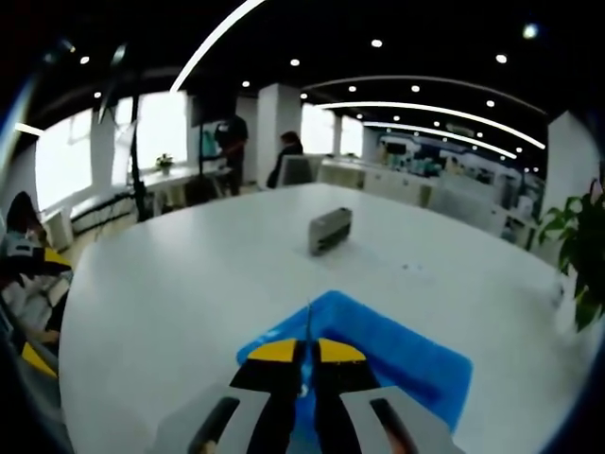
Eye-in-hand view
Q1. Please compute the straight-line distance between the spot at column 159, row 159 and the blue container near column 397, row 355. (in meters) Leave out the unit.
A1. 3.421

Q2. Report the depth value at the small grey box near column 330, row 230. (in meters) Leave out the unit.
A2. 0.371

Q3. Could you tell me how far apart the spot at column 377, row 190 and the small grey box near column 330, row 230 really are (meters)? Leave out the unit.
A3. 2.418

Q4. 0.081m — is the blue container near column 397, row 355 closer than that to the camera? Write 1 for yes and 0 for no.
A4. 0

